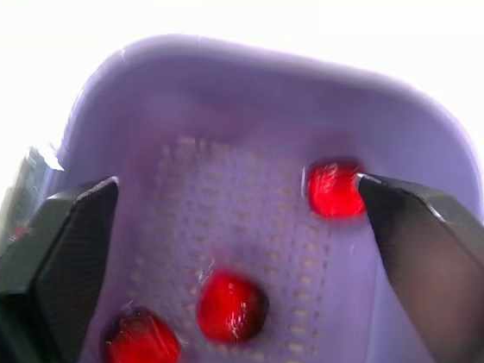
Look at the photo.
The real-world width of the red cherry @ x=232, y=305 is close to 32 millimeters.
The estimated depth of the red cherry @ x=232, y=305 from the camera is 157 millimeters.
